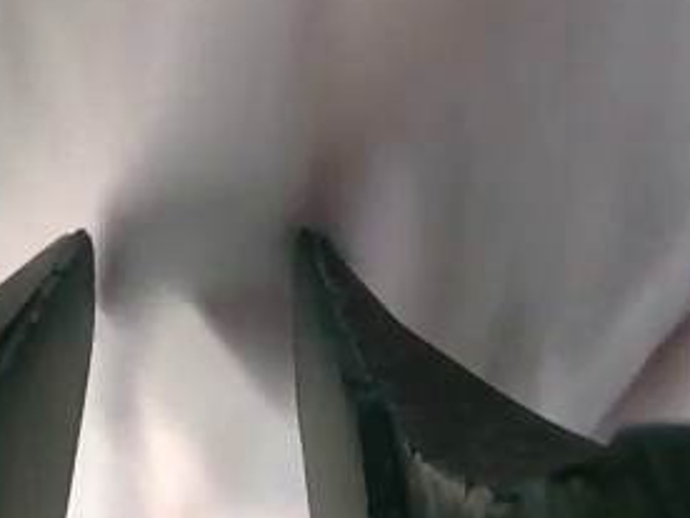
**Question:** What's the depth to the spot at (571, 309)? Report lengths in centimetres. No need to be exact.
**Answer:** 15 centimetres.

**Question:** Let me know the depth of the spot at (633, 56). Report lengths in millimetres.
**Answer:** 119 millimetres.

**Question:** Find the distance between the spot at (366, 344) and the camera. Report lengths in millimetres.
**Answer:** 102 millimetres.

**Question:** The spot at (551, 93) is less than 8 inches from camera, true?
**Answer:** Yes.

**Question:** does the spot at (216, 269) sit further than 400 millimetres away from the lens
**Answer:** No.

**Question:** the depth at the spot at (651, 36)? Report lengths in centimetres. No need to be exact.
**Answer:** 12 centimetres.

